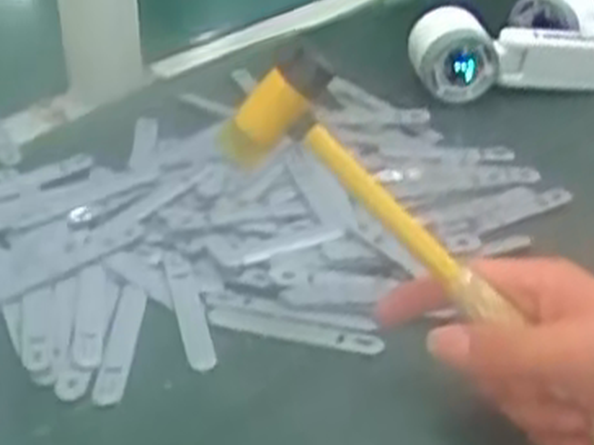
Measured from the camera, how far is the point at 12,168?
66.7cm

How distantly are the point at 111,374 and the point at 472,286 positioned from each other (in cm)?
18.4

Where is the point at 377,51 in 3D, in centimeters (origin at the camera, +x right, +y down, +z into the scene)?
(6.6, -14.1, 86.0)

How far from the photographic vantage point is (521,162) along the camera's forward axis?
2.348 ft

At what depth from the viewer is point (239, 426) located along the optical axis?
1.664 feet

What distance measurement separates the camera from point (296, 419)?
51.4cm

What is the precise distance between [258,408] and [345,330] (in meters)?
0.070

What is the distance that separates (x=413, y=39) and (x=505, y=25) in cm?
7.8

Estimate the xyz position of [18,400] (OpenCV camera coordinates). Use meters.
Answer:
(-0.134, 0.085, 0.502)

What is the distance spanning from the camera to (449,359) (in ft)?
1.596

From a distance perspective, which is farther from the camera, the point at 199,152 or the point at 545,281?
the point at 199,152

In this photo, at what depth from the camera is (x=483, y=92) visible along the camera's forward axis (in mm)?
788

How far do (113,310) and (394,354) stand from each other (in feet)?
0.501

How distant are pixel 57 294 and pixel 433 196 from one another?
0.829 feet

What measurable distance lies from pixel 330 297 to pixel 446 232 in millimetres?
103

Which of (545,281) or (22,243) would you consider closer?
(545,281)

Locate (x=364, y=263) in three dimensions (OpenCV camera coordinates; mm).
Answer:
(39, 24, 603)

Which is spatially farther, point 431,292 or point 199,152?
point 199,152

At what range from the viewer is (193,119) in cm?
75.2

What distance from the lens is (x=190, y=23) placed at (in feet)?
3.546

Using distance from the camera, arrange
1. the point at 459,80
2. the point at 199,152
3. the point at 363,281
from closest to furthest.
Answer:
1. the point at 363,281
2. the point at 199,152
3. the point at 459,80

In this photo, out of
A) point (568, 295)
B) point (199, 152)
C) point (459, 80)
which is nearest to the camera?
point (568, 295)

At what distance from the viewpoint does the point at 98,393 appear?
0.513 m
